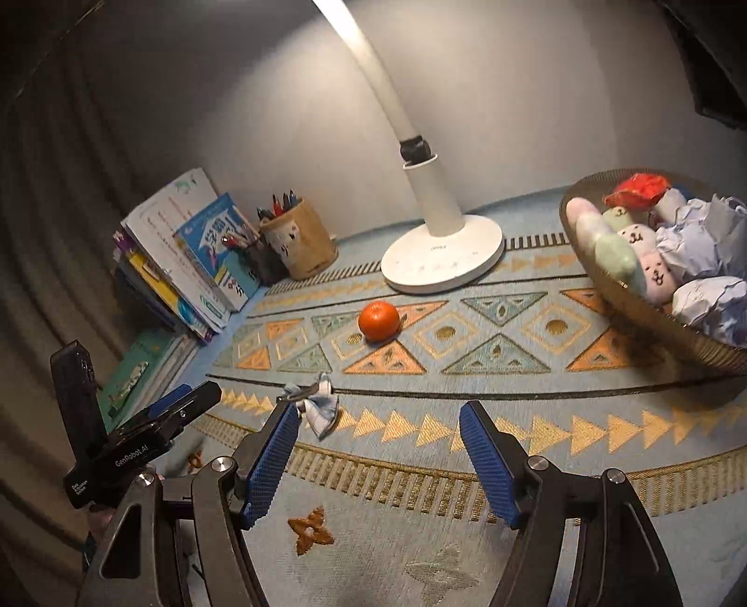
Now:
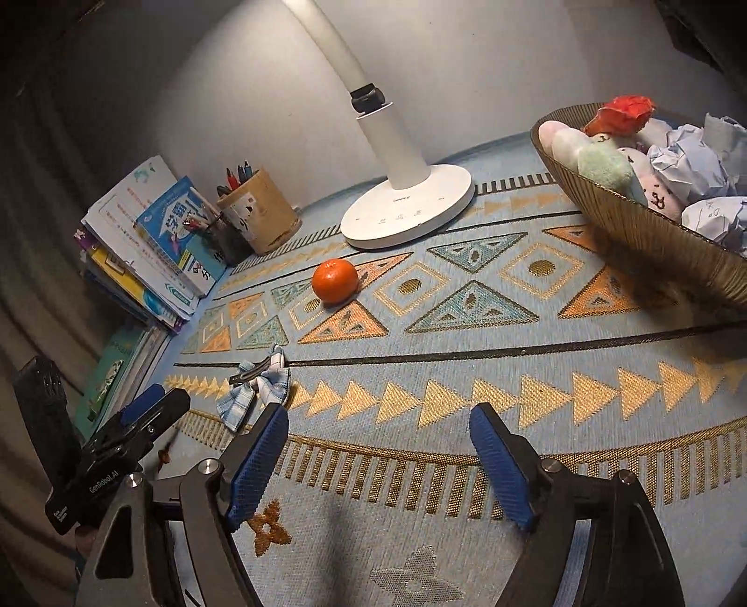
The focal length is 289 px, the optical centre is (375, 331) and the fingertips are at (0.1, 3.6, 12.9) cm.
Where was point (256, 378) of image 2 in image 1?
[303, 401]
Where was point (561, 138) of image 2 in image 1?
[584, 223]
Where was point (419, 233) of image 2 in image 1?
[455, 283]
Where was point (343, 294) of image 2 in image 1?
[386, 334]
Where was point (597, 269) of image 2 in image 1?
[602, 330]
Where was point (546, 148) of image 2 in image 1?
[570, 223]
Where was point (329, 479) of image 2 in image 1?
[373, 491]
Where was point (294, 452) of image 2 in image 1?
[339, 467]
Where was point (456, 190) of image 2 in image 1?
[489, 246]
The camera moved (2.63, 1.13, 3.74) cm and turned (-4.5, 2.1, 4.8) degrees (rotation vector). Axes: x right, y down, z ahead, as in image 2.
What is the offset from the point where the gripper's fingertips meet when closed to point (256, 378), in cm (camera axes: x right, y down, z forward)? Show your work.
Match in image 1: (303, 401)
Lens distortion: too large to triangulate
Depth by eye ≈ 21.9 cm
Right of the camera ≈ -9.8 cm
Down from the camera ≈ 3.9 cm
From the fingertips = (right, down, depth) - fingertips = (-9.8, 3.9, 21.9) - (0.1, 3.6, 12.9) = (-9.9, 0.3, 9.0) cm
Between the fingers? no
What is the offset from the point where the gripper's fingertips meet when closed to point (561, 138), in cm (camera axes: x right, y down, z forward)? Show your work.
Match in image 1: (584, 223)
Lens distortion: too large to triangulate
Depth by eye ≈ 11.2 cm
Right of the camera ≈ 10.8 cm
Down from the camera ≈ -11.2 cm
From the fingertips = (right, down, depth) - fingertips = (10.8, -11.2, 11.2) - (0.1, 3.6, 12.9) = (10.7, -14.8, -1.7) cm
Between the fingers? no
